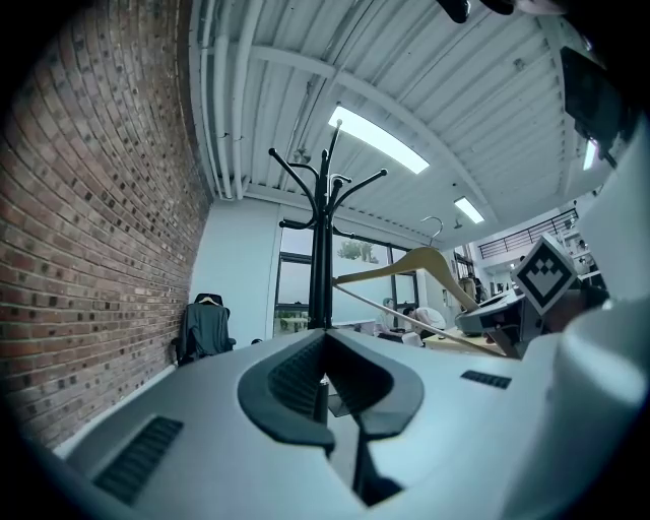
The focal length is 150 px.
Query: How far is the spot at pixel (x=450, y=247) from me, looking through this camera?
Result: The depth is 347.9 cm.
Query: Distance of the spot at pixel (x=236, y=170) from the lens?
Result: The camera is 140.9 cm from the spot at pixel (x=236, y=170).
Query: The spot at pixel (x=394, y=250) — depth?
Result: I'd say 356.1 cm.
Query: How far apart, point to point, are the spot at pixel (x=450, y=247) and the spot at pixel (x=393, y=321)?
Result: Just about 267.8 cm.
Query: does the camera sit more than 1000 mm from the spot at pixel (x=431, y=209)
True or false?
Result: True.
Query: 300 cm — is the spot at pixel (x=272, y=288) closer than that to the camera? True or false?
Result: True.
